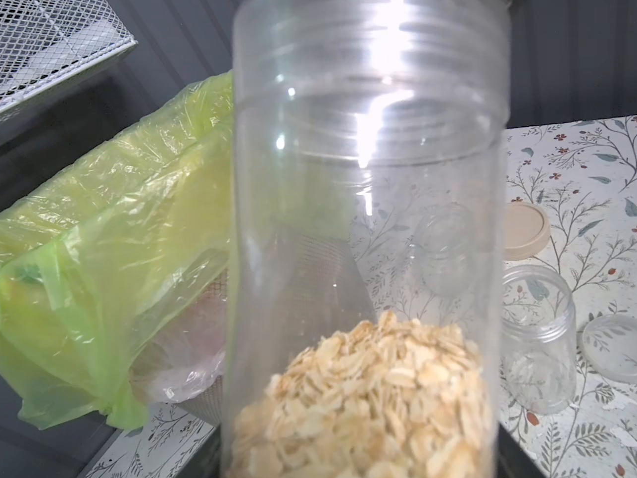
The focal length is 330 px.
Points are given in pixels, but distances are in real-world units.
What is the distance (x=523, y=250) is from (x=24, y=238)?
1.597 feet

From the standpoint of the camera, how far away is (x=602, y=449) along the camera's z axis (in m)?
0.23

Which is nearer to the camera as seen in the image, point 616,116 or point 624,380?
point 624,380

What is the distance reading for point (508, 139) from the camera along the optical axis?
1.769 feet

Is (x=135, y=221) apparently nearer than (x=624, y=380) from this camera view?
Yes

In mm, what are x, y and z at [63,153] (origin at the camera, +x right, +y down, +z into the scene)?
(-324, -103, 471)

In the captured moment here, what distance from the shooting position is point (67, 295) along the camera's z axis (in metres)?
0.17

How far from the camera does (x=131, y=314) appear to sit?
0.620 feet

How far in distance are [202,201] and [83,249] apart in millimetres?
56

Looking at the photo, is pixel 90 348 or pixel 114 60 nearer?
pixel 90 348

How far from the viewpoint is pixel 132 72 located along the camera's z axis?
1.680 feet

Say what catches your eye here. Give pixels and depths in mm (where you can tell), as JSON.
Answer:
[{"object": "empty narrow jar", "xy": [535, 341], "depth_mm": 214}, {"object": "clear lid", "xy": [622, 350]}, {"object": "tall jar", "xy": [365, 202]}, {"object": "oatmeal", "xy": [360, 417]}, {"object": "beige lid", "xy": [526, 229], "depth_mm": 381}]

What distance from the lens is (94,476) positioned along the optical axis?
0.47m

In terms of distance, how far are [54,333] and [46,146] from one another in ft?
1.22

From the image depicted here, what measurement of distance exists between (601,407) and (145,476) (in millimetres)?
490

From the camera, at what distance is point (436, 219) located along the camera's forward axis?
0.07 metres

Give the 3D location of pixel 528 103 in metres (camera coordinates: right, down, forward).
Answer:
(0.374, -0.225, 0.551)

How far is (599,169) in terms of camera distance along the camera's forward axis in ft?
1.32
